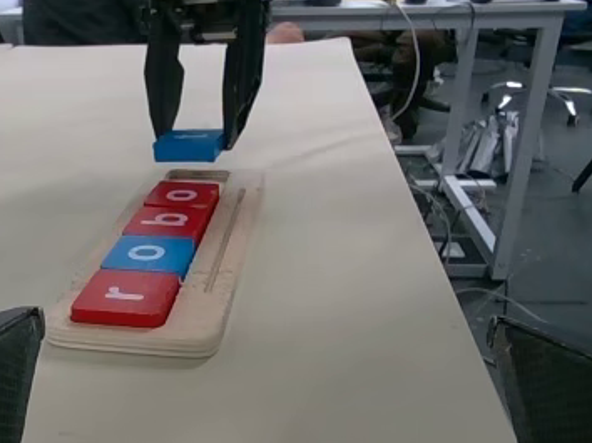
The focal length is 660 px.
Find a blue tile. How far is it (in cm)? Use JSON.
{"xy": [154, 254], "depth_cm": 24.6}
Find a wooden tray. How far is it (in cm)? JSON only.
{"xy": [191, 335], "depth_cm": 20.5}
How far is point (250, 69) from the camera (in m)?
0.332
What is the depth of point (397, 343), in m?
0.212
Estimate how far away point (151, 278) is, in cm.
23.0
